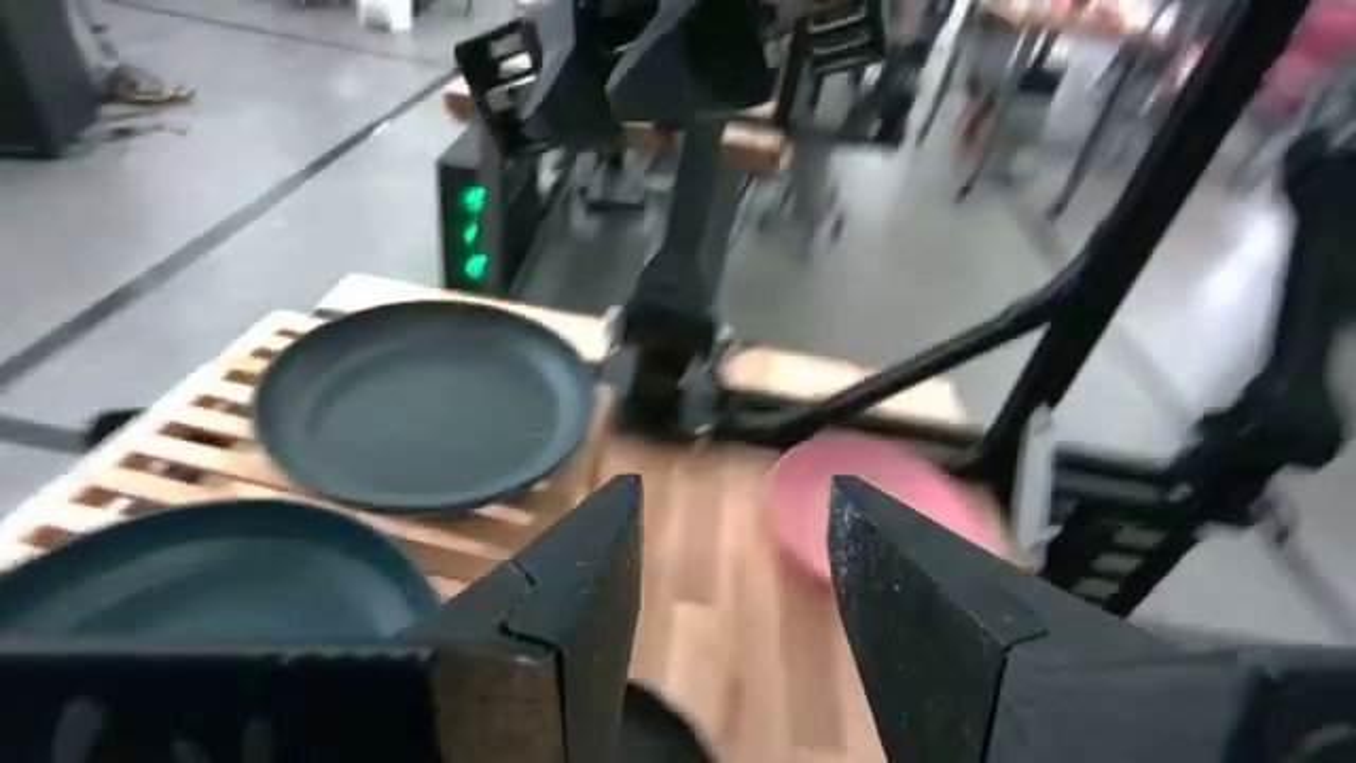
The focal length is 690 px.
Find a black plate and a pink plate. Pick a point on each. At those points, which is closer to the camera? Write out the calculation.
Black plate: at (426, 401), depth ≈ 42.5 cm
Pink plate: at (840, 454), depth ≈ 70.3 cm
Depths: 42.5 < 70.3
Answer: black plate
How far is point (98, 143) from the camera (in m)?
3.067
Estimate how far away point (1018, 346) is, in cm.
68.1
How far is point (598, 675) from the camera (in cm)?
7.0
